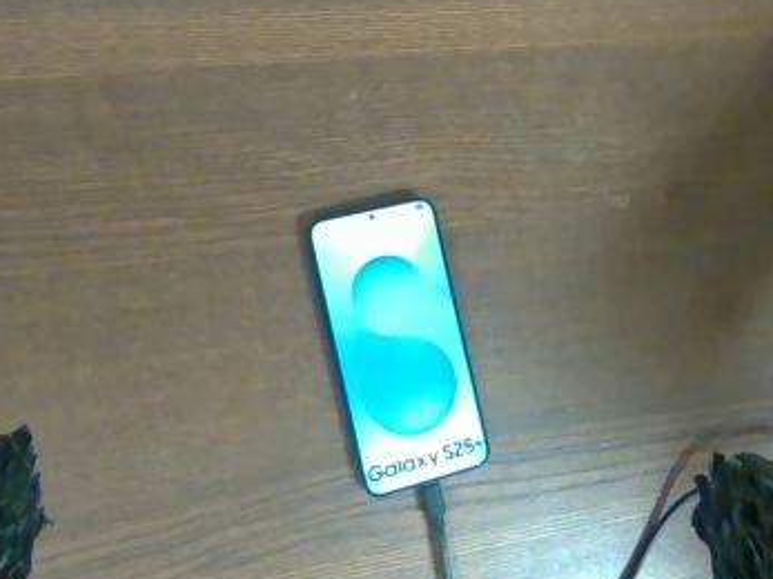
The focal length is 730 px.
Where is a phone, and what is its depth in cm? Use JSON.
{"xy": [379, 259], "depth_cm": 41.2}
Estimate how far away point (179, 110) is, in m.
0.41
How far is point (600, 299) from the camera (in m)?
0.45
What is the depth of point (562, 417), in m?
0.44
